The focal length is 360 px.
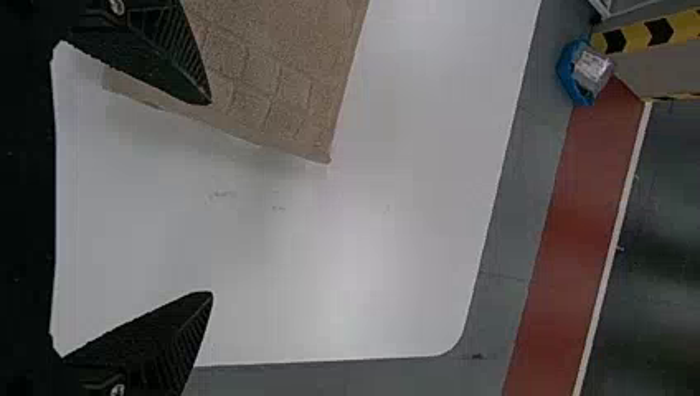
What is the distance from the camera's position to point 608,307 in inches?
99.98

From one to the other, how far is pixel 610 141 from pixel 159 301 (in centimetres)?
269.0

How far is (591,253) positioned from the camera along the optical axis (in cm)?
230.8

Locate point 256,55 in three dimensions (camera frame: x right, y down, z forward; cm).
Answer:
(-7.3, -10.5, 26.5)

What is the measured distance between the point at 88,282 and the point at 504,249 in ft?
6.05

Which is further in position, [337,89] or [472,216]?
[472,216]

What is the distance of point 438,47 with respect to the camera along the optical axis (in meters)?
0.37

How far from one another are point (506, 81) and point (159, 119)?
0.38 meters

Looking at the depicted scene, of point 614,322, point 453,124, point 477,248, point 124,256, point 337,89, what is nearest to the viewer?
point 124,256

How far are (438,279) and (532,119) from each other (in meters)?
1.68

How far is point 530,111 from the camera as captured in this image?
70.37 inches

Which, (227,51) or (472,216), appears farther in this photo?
(472,216)

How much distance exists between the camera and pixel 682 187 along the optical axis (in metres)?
3.01

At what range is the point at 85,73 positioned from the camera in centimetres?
22.4

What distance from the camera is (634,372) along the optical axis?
2948 millimetres

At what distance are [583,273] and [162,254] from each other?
8.581ft

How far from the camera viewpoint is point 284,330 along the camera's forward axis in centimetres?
31.8

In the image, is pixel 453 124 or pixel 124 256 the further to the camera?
pixel 453 124

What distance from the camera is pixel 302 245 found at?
0.32 meters

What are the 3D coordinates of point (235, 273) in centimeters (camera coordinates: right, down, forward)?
(-9.7, 6.2, 28.9)

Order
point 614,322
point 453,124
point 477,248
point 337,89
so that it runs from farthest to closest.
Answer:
point 614,322 > point 477,248 > point 453,124 > point 337,89

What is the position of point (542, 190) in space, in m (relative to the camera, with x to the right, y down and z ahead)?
(1.008, -0.032, 1.925)

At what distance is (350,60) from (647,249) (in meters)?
3.42
